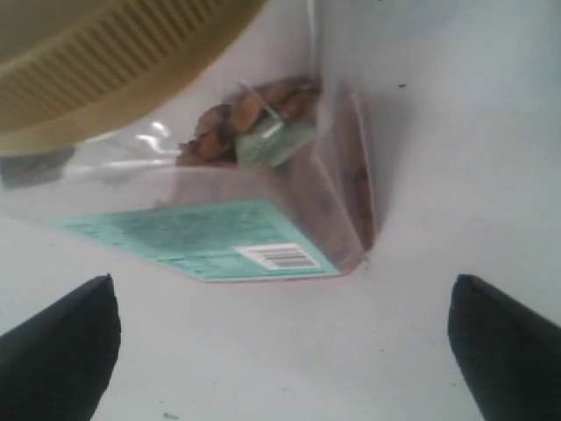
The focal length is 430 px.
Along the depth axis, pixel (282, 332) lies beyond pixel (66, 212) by 0.081 m.
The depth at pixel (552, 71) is 0.200 m.
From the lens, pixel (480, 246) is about 0.182 m away.
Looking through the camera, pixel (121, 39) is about 0.063 m away.
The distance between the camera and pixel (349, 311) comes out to 0.190 m.
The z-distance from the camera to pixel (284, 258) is 0.152 m.
